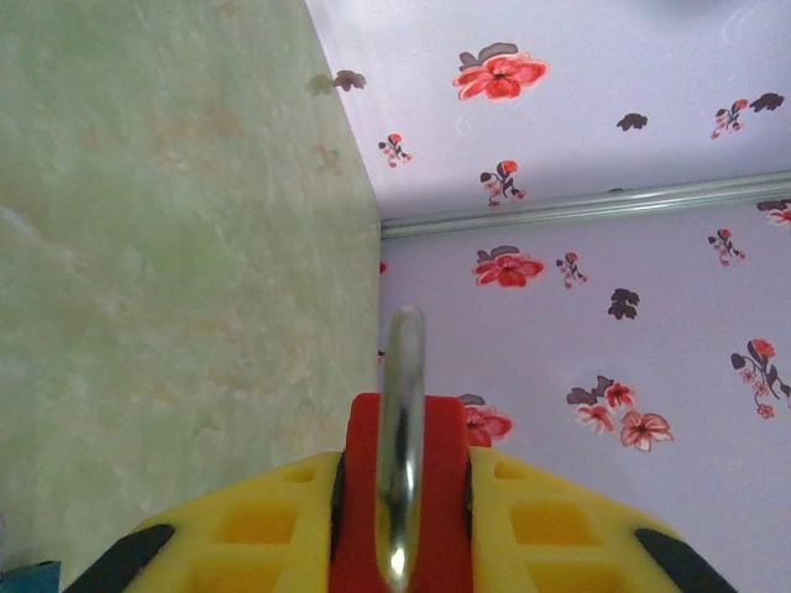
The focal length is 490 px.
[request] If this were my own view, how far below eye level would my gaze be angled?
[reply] 10 degrees
